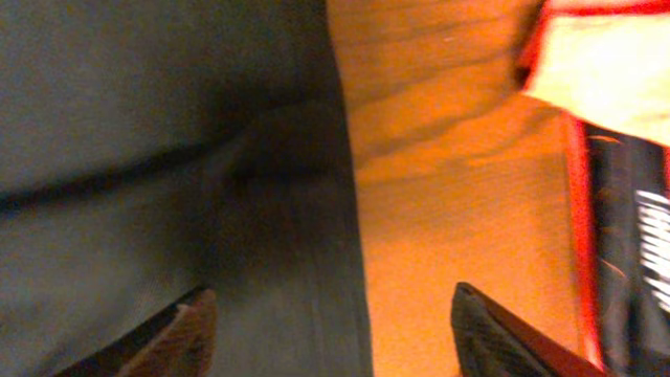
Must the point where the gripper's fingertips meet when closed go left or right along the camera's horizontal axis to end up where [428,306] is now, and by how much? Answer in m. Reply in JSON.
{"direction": "right", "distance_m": 0.046}

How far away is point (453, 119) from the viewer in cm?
16.1

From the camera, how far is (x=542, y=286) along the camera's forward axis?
178mm

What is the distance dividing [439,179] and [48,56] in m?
0.163

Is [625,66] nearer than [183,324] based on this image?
No

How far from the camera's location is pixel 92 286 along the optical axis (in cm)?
12.7

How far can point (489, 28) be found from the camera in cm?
16.4

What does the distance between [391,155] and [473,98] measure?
51mm

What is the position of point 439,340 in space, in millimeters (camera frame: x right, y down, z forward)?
(52, 75, 164)

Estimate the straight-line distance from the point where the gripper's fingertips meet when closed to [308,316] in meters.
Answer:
0.058

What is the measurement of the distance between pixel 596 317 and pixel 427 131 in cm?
13.4

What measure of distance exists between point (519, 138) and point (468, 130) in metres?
0.030

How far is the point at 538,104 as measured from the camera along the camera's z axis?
173 millimetres

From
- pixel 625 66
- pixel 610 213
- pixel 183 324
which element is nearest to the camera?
pixel 183 324

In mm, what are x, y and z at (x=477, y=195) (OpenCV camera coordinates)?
(71, 4, 166)

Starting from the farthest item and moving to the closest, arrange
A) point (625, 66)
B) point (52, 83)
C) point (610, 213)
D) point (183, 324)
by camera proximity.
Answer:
point (610, 213) > point (625, 66) > point (52, 83) > point (183, 324)

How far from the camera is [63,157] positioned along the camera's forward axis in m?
0.123

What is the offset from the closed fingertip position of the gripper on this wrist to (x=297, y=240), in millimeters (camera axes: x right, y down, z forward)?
(-14, -12, 51)

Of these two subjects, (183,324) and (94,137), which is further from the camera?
(94,137)

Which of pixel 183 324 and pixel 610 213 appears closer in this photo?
pixel 183 324

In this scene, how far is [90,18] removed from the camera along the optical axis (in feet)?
0.404

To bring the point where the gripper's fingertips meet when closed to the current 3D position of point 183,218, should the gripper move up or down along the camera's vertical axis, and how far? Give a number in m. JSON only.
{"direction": "up", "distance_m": 0.022}

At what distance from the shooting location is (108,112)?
126mm

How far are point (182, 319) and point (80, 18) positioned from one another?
0.118 meters

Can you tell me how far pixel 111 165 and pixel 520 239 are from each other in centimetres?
18.9

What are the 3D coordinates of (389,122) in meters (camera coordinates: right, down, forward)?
(0.026, -0.029, 0.153)

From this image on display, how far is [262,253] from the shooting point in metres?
0.142
